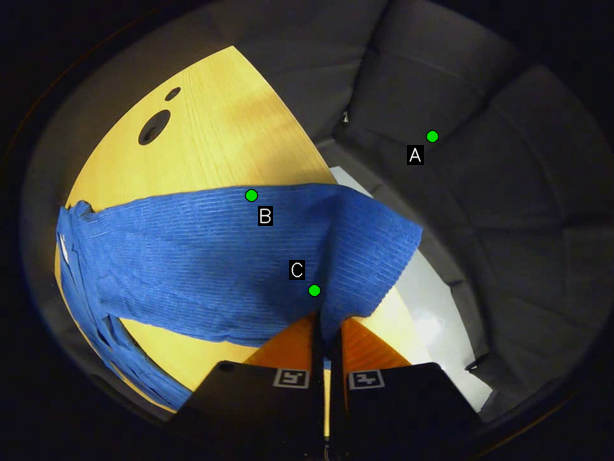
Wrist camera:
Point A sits 44.1 centimetres from the camera.
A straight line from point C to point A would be 58.0 centimetres long.
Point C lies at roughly 13.1 centimetres from the camera.
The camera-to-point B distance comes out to 14.3 centimetres.
